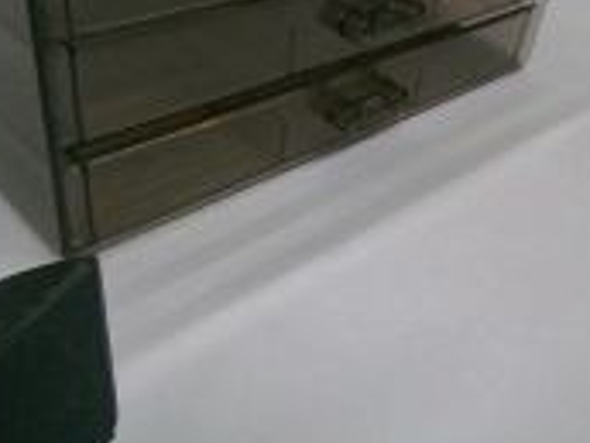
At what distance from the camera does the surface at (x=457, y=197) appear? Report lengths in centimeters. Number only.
27.9
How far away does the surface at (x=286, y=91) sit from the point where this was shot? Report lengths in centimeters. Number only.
25.2
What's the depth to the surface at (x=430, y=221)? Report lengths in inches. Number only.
10.6
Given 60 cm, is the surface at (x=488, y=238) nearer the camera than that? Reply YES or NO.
YES
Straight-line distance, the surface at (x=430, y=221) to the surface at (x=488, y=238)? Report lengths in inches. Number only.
0.9
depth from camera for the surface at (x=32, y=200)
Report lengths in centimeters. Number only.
23.0
